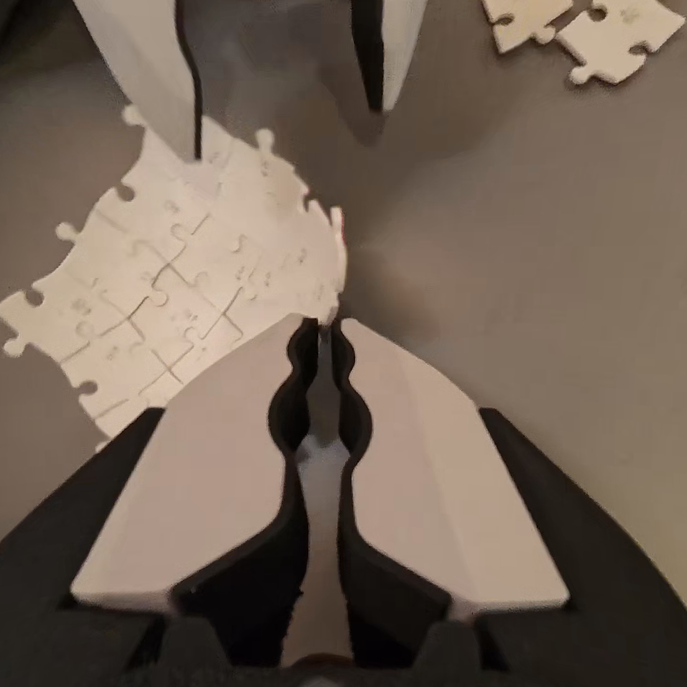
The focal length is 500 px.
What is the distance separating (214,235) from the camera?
170mm

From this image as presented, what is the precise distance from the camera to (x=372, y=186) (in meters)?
0.180

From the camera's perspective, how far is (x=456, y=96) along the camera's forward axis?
0.587ft

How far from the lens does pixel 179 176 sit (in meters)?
0.170

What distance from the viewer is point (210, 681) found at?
49 millimetres

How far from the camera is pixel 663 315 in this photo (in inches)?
5.76

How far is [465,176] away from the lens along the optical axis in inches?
6.74

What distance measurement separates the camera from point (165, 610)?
6.0 cm

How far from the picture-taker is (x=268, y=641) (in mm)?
152
